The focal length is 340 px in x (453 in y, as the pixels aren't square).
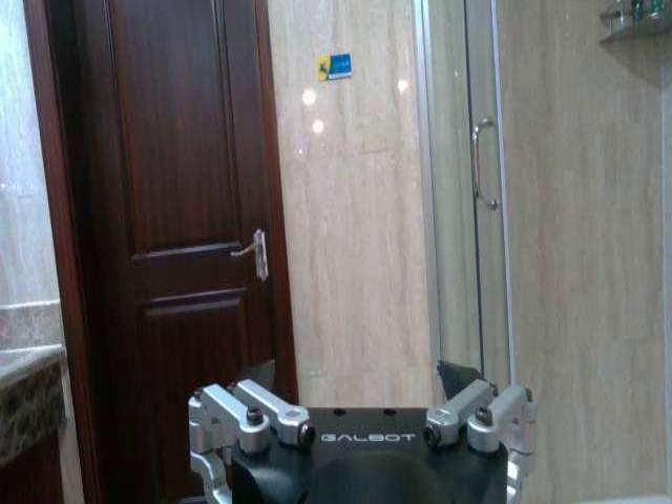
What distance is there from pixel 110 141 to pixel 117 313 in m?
0.516

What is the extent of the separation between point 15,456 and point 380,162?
1.402 meters

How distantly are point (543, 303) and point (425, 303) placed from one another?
1.515 feet

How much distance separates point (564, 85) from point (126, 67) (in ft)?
5.599

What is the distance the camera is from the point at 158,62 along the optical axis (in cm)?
132.3

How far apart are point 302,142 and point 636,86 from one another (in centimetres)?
128.2

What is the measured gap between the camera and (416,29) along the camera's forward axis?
4.077 ft

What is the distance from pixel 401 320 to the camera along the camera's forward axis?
129.1 centimetres

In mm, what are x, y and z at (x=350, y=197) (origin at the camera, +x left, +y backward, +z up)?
(-32, -1269, 161)

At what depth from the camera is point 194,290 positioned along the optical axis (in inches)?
53.39

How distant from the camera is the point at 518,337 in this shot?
4.253ft

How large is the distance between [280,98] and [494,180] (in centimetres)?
79.1

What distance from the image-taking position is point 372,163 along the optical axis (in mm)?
1269

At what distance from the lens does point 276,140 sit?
123.5 centimetres

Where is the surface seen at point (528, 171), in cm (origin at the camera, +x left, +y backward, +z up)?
(-72.0, -129.8, 24.0)

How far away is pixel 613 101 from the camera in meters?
1.289

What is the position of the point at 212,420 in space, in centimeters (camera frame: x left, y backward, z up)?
(5.7, -14.7, -5.4)

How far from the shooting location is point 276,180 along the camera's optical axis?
1.236 metres
